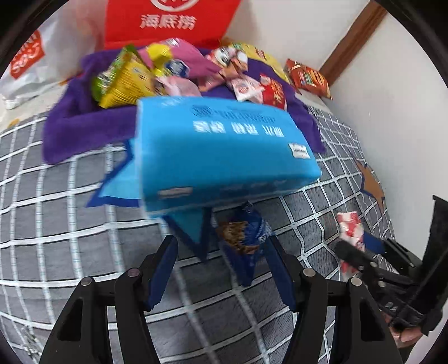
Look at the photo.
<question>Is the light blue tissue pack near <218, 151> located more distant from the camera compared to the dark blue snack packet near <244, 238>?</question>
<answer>no</answer>
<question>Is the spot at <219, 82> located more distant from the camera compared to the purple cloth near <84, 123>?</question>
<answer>yes</answer>
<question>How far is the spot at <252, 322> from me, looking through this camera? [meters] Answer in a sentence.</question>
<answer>Seen from the camera, the spot at <252, 322> lies at a depth of 0.114 m.</answer>
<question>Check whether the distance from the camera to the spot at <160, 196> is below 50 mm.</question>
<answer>no</answer>
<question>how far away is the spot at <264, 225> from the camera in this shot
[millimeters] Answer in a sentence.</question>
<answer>The spot at <264, 225> lies at roughly 144 mm from the camera.</answer>
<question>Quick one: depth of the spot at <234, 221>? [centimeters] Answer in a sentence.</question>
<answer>Along the camera's viewing axis, the spot at <234, 221> is 14.9 cm out.</answer>
